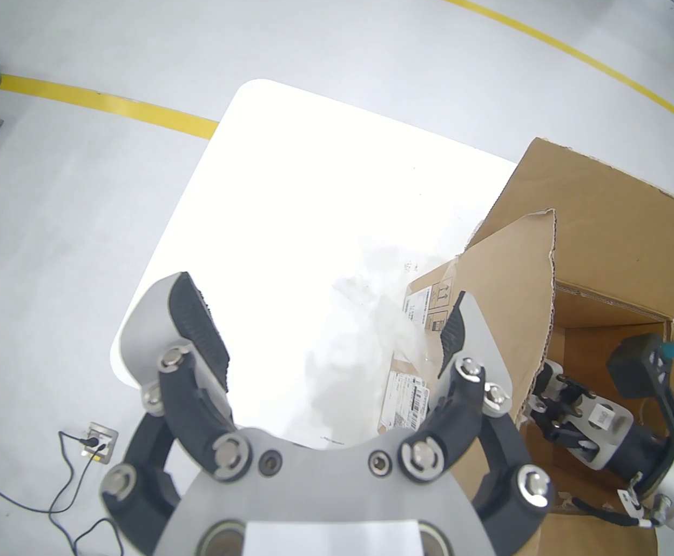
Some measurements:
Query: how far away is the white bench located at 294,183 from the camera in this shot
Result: 17.8in.
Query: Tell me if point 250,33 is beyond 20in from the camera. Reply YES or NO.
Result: YES.
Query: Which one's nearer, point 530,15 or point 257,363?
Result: Point 257,363.
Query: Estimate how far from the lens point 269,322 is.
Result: 15.7in.
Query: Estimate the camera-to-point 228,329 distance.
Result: 15.4in.
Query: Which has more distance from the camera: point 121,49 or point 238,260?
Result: Point 121,49.
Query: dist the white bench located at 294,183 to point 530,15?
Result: 94.7in.
